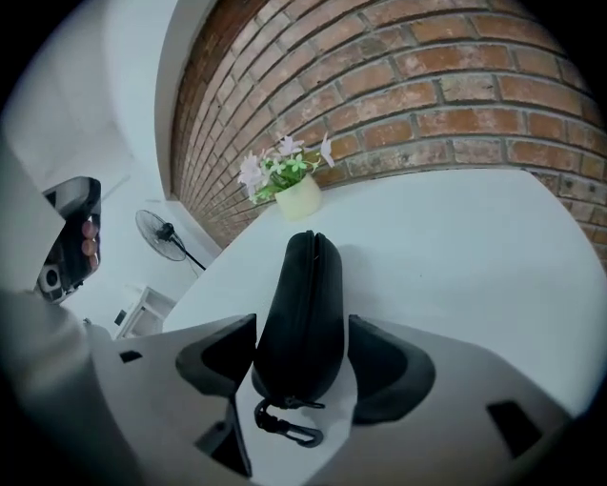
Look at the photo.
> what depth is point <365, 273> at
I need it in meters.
0.148
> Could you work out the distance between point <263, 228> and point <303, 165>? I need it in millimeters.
243
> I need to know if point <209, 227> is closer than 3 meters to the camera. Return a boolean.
True
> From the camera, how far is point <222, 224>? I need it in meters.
1.214
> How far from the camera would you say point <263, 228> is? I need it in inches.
16.6
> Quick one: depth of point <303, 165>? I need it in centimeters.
23.1
